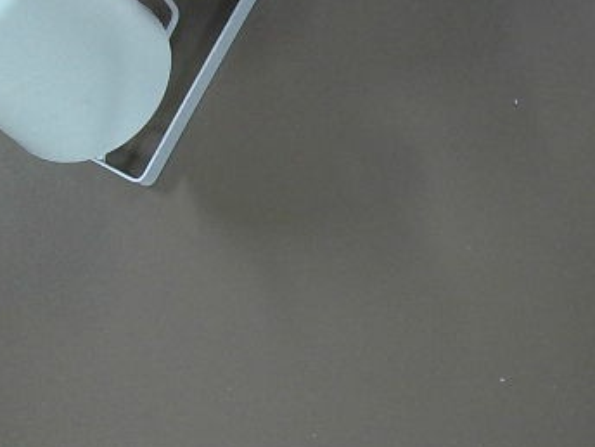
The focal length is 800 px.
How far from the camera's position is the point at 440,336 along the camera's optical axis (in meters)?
0.38

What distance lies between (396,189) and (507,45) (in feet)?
0.29

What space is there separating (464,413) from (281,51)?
198mm

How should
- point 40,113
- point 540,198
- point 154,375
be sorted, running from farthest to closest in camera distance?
point 154,375, point 540,198, point 40,113

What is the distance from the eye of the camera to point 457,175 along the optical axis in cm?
38.2

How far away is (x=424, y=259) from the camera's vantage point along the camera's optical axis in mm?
381

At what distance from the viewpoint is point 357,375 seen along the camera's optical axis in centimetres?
38.2

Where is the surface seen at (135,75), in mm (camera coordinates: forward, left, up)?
(311, 60, 56)

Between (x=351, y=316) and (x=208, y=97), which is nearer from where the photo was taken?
(x=351, y=316)

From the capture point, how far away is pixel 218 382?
394mm

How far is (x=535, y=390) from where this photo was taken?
1.197 ft

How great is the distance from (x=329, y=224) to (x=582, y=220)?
0.12m

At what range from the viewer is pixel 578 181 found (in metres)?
0.37

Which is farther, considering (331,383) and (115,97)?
(331,383)

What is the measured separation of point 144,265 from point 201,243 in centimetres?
3.0

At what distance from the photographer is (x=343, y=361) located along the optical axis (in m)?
0.38

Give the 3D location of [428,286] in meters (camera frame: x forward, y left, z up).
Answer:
(0.379, -0.062, -0.030)

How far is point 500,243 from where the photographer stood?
0.38 m

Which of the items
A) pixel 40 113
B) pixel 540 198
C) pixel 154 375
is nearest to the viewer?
pixel 40 113

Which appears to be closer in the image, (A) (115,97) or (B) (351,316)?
(A) (115,97)

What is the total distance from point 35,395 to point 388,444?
17.4 cm

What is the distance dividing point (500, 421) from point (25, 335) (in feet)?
0.77

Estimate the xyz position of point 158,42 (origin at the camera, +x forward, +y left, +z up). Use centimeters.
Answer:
(32.1, 5.4, 7.1)
